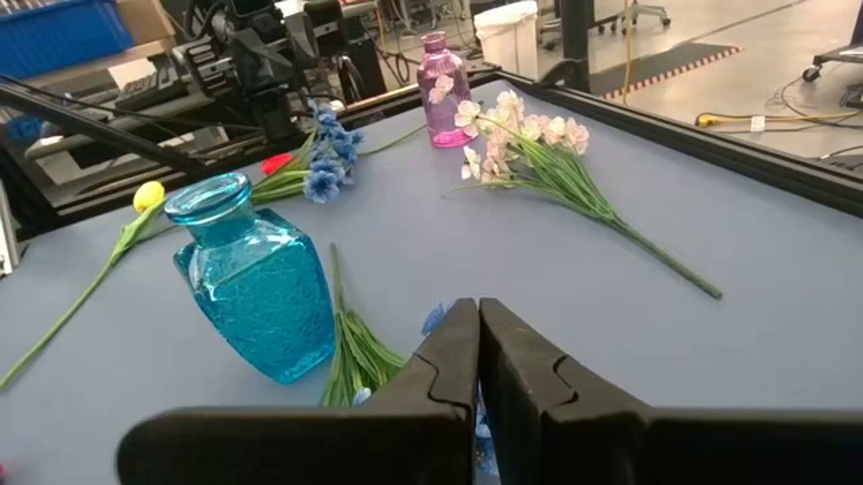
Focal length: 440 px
After a 2.8 inches push forward along its pointing axis, is the end effector still shy of the blue vase at x=250, y=263? Answer yes or no.
=> Yes
If the gripper were to line up with the blue vase at x=250, y=263, would it shift left or right?
=> left
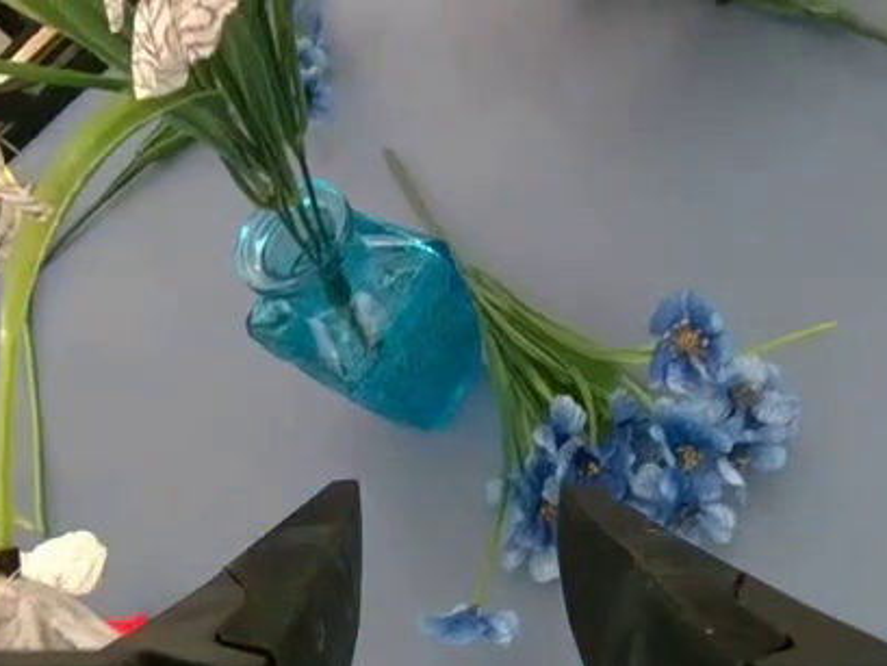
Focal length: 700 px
After a 5 inches push forward along its pointing axis, is the end effector still shy of the blue vase at x=365, y=315? Answer yes or no.
=> Yes
If the gripper were to line up with the thin green flower stem at x=779, y=343, would it shift left or right?
=> right
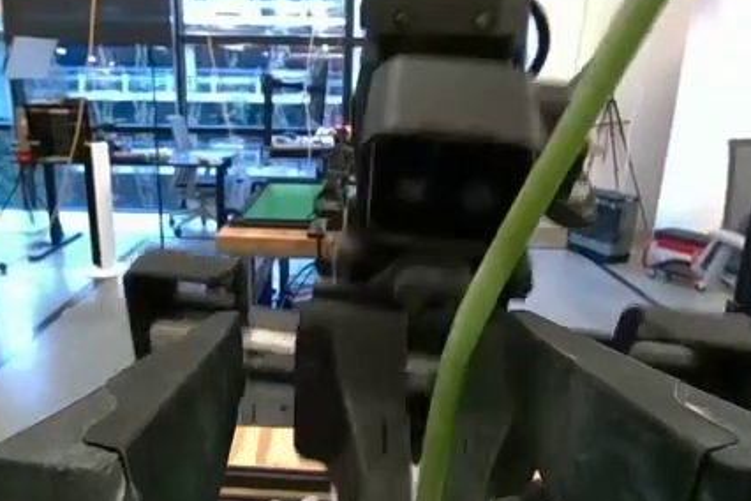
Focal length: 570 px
If the gripper were to line up with the green stem at x=496, y=261, would it shift left or right?
=> right
